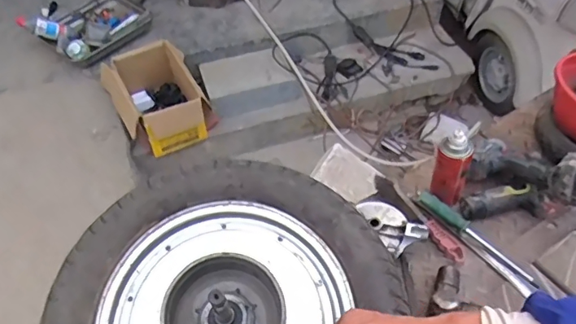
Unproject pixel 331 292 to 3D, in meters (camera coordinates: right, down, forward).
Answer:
(0.048, 0.145, 0.563)

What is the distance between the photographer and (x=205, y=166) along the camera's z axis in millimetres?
616

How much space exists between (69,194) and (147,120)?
36.4 centimetres

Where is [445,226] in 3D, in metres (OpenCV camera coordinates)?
(0.292, 0.120, 0.940)

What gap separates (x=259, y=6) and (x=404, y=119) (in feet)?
2.433

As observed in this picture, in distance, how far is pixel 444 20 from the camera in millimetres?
2208

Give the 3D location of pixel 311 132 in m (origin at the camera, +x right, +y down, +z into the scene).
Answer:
(0.088, -0.112, 1.920)

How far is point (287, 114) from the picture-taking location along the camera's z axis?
1.841 meters

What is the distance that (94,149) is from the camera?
1.684 meters

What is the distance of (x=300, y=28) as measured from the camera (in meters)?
2.005

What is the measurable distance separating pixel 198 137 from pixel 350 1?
90.8cm

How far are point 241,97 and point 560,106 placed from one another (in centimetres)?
101.3

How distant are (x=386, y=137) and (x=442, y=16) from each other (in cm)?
63.2

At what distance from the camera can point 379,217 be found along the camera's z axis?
92.6 cm

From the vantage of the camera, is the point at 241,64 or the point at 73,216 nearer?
the point at 73,216

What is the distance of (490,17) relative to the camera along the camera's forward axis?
2.021 metres

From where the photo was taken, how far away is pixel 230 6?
206.3cm

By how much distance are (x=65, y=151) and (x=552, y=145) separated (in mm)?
1422

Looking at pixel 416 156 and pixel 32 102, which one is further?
pixel 416 156

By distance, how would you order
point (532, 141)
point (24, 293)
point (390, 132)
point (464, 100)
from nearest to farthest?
point (532, 141) < point (24, 293) < point (390, 132) < point (464, 100)

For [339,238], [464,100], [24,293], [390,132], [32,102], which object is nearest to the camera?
[339,238]

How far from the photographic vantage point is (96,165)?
1.672 metres

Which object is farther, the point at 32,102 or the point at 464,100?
the point at 464,100
